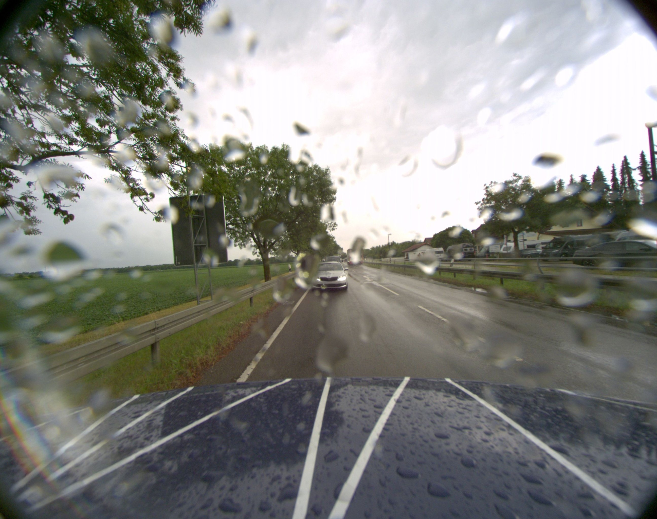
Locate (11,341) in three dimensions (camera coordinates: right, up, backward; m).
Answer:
(-12.93, -3.23, -9.38)

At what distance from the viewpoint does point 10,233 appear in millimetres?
5297

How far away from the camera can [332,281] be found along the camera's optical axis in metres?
10.4

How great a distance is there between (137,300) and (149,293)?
614cm

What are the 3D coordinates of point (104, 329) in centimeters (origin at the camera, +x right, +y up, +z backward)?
(-1116, -333, -1140)

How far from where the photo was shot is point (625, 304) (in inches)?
261

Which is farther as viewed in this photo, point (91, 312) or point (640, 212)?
point (640, 212)

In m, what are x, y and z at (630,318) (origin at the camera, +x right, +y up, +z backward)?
(6.97, -1.31, -5.35)

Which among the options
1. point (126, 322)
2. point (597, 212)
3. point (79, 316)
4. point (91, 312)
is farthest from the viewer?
point (597, 212)

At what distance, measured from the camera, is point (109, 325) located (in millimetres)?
11852

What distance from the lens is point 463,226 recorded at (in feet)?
155

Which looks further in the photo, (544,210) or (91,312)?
(544,210)

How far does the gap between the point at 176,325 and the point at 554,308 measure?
980cm

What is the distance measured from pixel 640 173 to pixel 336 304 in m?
57.1

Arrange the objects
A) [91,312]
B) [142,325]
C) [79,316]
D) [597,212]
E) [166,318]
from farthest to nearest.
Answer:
[597,212] → [91,312] → [79,316] → [166,318] → [142,325]

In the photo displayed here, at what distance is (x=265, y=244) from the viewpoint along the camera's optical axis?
25.2m

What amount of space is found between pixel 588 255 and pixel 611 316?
1113 centimetres

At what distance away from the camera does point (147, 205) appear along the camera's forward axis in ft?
17.4

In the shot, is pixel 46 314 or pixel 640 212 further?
pixel 640 212

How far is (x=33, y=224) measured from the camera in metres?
5.45

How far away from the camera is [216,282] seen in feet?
106

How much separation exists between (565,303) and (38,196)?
45.9ft

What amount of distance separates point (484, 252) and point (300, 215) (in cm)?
3327
